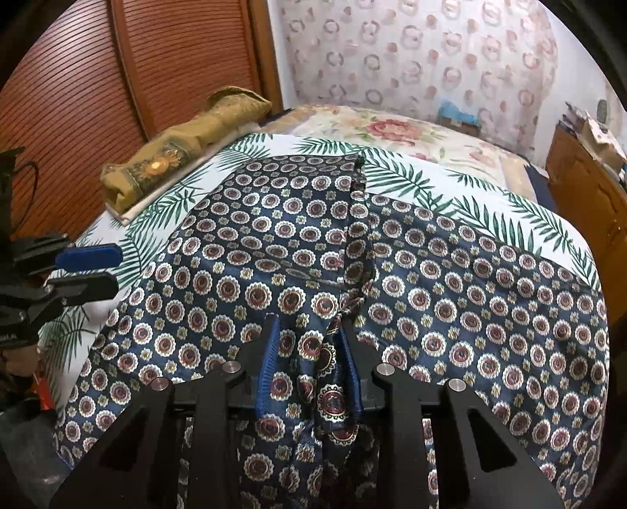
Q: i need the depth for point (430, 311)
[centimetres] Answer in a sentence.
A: Point (430, 311) sits 13.0 cm from the camera.
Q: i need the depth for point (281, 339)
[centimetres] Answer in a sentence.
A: The z-distance from the camera to point (281, 339) is 11.7 cm.
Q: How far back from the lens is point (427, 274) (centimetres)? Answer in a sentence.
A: Point (427, 274) is at a depth of 14.5 cm.
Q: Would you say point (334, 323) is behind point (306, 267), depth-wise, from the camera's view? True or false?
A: false
